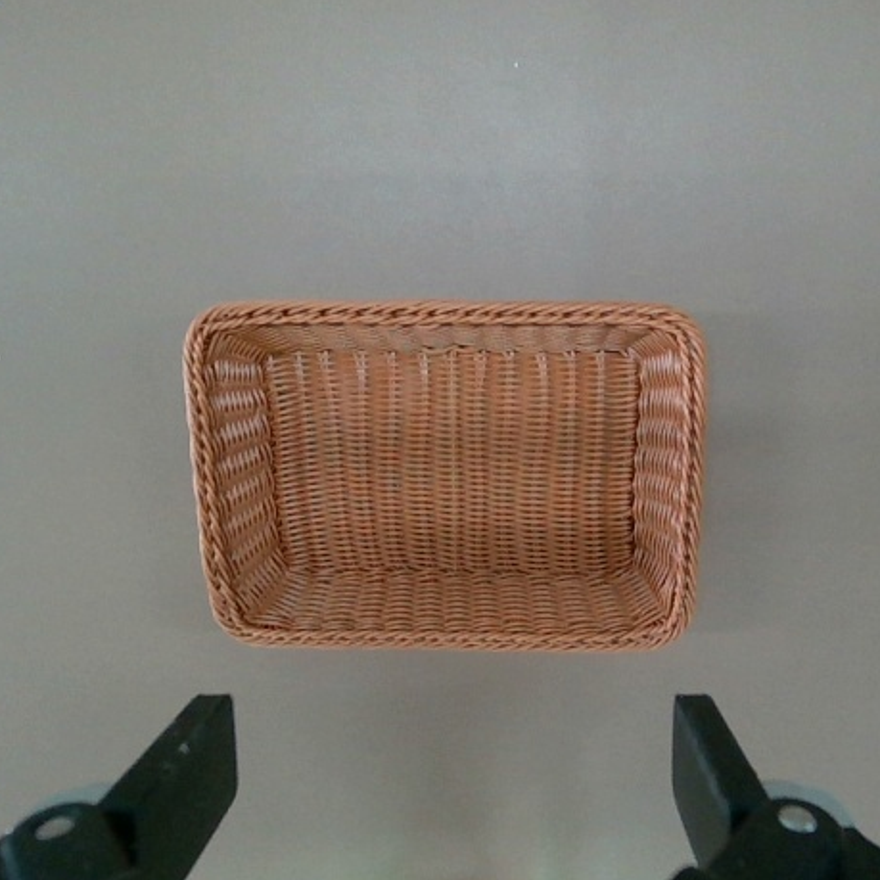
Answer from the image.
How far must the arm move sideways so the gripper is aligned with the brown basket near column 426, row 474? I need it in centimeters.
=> 4.7 to the left
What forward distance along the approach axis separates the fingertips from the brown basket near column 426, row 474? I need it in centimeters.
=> 39.2
